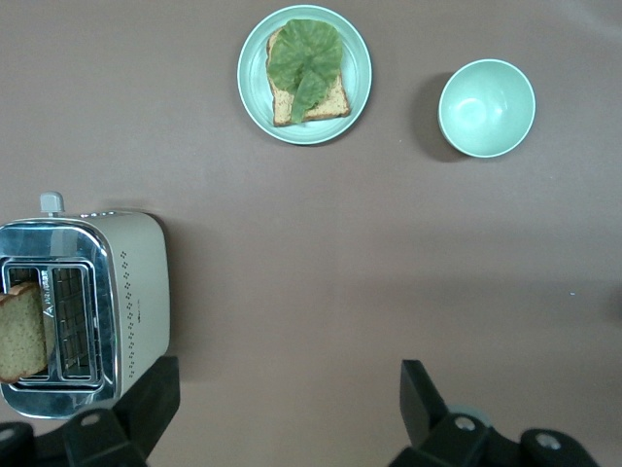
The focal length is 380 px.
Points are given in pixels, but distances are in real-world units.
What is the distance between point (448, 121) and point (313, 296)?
0.345 meters

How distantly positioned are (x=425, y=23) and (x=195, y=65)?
1.171ft

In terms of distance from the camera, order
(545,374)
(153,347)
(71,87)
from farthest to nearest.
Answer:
(545,374)
(71,87)
(153,347)

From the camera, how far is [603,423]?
640 mm

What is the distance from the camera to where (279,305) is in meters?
0.626

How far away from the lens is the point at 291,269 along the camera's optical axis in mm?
618

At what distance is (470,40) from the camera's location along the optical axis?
56.9cm

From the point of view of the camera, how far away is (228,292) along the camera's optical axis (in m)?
0.625

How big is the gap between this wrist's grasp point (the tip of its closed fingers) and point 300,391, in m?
0.519

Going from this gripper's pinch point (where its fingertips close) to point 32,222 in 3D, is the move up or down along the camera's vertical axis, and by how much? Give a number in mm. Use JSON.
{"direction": "up", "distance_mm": 80}

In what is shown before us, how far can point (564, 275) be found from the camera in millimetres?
610

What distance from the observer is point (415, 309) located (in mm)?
622

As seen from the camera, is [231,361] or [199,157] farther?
[231,361]

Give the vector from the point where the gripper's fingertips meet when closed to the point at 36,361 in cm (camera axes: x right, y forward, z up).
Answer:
(-32.6, 28.7, -8.7)

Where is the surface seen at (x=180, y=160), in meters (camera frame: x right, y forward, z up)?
(-0.213, 0.599, 0.124)

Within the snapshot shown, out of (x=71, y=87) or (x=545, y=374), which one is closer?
(x=71, y=87)

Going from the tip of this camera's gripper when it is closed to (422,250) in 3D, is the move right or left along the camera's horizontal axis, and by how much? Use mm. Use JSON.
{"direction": "right", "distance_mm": 185}

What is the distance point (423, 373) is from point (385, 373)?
0.537 meters

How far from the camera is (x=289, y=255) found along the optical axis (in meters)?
0.615

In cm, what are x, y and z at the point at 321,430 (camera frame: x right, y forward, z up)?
(1.2, 65.1, -33.5)

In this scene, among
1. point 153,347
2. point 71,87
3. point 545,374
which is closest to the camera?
point 153,347

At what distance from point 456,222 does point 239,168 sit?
357 mm

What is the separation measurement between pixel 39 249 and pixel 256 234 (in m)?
0.288

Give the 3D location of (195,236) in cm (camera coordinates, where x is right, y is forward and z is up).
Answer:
(-19.3, 61.4, 0.1)

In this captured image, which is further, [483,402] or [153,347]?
[483,402]

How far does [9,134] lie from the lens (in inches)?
23.54

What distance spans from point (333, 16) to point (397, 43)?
105 mm
